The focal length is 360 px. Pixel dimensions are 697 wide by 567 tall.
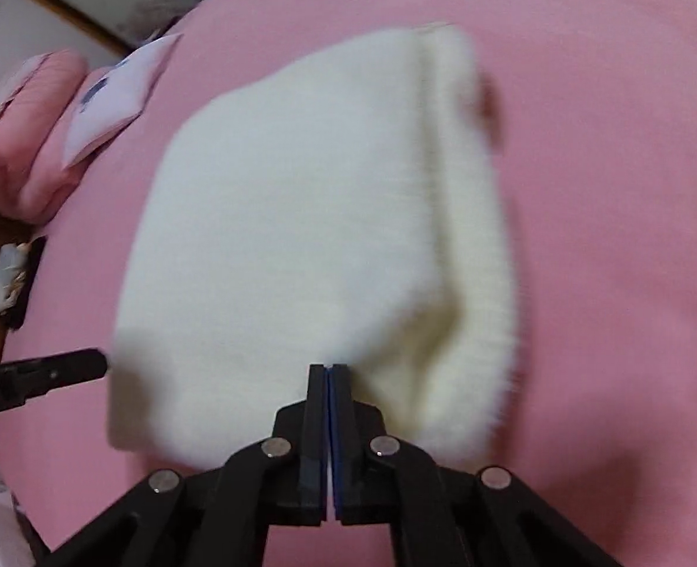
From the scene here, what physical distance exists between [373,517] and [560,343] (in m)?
0.12

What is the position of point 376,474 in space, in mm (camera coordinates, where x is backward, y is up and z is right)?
(-76, -45, 7)

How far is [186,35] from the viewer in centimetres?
83.7

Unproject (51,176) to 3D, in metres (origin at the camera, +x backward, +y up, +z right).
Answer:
(-0.882, 0.366, -1.007)

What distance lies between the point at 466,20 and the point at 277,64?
23.7 cm

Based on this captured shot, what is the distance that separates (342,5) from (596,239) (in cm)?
40.5

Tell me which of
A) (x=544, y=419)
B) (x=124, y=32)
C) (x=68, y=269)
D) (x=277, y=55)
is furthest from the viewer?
(x=124, y=32)

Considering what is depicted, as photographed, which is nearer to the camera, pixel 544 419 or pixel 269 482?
pixel 269 482

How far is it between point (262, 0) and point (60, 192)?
979mm

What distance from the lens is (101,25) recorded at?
1537mm

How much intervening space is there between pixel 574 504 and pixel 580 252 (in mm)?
115

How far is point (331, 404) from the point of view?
104 millimetres

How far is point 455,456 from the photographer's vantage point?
13.3 centimetres

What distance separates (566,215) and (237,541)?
184 millimetres

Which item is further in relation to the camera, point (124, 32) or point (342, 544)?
point (124, 32)

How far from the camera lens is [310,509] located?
66mm

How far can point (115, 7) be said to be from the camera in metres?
1.45

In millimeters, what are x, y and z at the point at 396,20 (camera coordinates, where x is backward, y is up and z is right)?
(-277, 250, 51)

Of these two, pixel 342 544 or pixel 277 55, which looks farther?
pixel 277 55

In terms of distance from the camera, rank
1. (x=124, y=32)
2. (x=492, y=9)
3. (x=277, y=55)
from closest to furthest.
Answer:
(x=492, y=9) → (x=277, y=55) → (x=124, y=32)

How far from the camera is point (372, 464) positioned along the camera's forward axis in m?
0.08

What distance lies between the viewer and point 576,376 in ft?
0.44

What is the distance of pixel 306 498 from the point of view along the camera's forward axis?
2.69 inches
